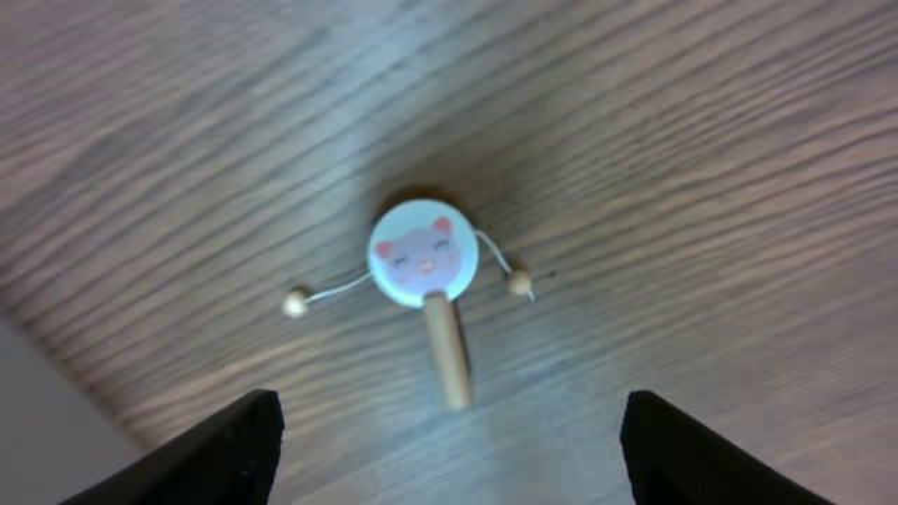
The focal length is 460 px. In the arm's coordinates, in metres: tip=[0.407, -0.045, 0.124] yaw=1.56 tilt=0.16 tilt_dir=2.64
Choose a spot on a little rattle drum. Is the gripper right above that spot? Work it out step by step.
Little rattle drum: pixel (421, 260)
Where the gripper would land: (427, 253)
Offset right in the picture ≈ -0.002 m
Offset up in the picture ≈ -0.003 m
Picture right, in the arm's axes = (cos(yaw), sin(yaw)) = (cos(1.56), sin(1.56)) = (0.011, 1.000)
Picture up, in the arm's axes = (-sin(yaw), cos(yaw)) = (-1.000, 0.011)
Move = offset right * picture right + offset up * picture up = -0.002 * (0.011, 1.000) + (-0.003) * (-1.000, 0.011) = (0.003, -0.002) m
Goal = tip + move = (0.407, -0.045) + (0.003, -0.002) = (0.410, -0.047) m
Distance to move = sqrt(0.003^2 + (-0.002)^2) = 0.004 m
Lined up (within 0.02 m)? 0.004 < 0.02, so yes
